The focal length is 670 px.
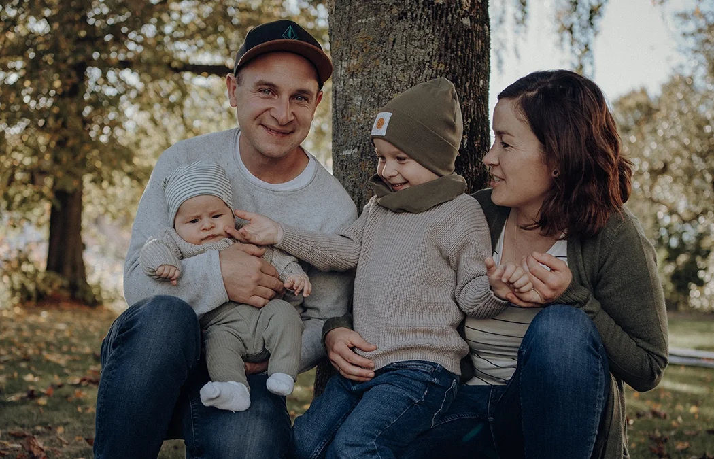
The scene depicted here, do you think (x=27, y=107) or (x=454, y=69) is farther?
(x=27, y=107)

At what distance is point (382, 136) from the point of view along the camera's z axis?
9.05 feet

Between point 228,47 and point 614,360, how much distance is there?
9.45 metres

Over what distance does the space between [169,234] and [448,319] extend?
115 centimetres

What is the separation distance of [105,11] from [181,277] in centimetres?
813

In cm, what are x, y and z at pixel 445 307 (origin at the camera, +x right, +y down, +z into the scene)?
(34, 30, 257)

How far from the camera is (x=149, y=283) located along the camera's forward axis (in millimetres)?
2619

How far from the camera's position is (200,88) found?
12602 millimetres

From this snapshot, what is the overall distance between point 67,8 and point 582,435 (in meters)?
9.18

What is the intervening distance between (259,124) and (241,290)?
0.74 m

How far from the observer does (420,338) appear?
2510 mm

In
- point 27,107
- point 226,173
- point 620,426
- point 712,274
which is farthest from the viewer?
point 712,274

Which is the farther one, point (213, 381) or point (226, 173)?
point (226, 173)

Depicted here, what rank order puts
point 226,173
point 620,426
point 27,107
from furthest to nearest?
point 27,107 > point 226,173 > point 620,426

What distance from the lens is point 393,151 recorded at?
2.77 m

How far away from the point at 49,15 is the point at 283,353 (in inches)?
333

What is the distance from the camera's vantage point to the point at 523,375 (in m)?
2.21

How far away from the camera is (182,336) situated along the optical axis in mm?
2363

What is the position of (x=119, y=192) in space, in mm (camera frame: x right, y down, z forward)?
(-5353, -827, 15133)

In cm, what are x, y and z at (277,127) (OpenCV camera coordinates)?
(-34, -43, 285)

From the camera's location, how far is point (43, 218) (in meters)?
13.9

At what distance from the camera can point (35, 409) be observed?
14.9 feet

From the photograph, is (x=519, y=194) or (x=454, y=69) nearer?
(x=519, y=194)
